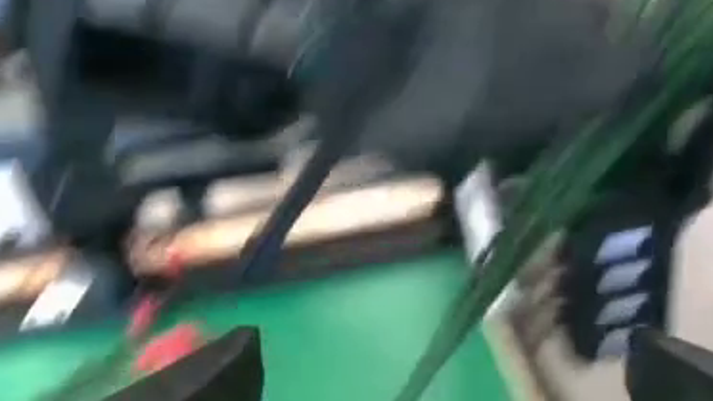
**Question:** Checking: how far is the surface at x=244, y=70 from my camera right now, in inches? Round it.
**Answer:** ~6 in.

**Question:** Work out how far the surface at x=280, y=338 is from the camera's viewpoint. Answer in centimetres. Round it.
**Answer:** ~55 cm.

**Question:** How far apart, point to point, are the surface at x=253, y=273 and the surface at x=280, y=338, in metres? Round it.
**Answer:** ~0.10 m.

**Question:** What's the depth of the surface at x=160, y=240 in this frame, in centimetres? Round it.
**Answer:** ~73 cm.

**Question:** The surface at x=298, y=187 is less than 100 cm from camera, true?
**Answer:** Yes.

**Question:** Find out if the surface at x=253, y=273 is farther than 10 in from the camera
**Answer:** Yes.

